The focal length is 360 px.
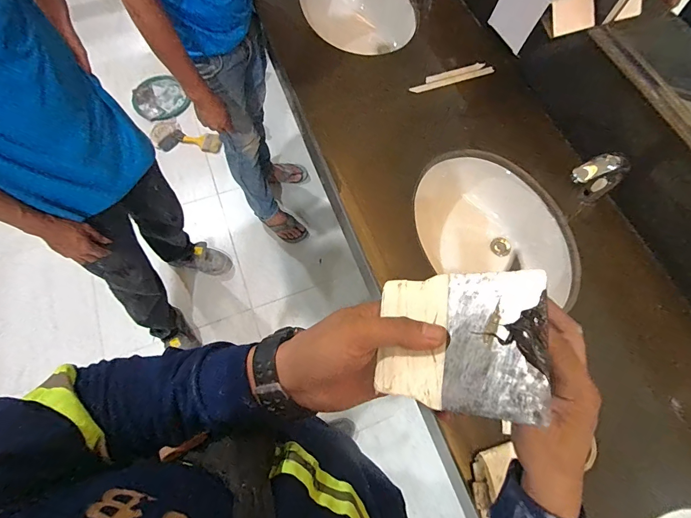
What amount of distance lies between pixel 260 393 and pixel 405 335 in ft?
0.402

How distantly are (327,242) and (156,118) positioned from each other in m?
1.224

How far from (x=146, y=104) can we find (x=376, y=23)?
145.1 centimetres

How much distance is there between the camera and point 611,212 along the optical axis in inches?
31.97

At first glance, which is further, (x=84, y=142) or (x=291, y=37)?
(x=291, y=37)

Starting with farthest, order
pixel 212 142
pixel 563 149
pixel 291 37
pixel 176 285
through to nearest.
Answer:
1. pixel 212 142
2. pixel 176 285
3. pixel 291 37
4. pixel 563 149

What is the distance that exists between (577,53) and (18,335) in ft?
7.211

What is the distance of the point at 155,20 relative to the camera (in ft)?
2.580

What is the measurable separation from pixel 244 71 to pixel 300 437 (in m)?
1.071

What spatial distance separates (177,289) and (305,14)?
1194mm

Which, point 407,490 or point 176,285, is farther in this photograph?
point 176,285

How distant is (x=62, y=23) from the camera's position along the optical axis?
2.345 feet

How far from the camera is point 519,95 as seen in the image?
94.7cm

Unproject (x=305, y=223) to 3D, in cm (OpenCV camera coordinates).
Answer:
(-19.8, -17.1, 174.4)

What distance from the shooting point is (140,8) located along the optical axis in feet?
2.476

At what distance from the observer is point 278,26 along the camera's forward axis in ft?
3.952

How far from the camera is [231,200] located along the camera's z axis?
1.715 metres

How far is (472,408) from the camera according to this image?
0.702 ft

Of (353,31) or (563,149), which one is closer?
(563,149)

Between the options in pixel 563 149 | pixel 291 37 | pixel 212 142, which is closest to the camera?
pixel 563 149

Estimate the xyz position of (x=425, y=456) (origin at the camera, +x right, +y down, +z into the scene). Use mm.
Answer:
(299, 738, 1327)

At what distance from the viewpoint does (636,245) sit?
0.780 m

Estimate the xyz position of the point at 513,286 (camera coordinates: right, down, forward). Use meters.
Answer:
(0.106, 0.018, 0.224)
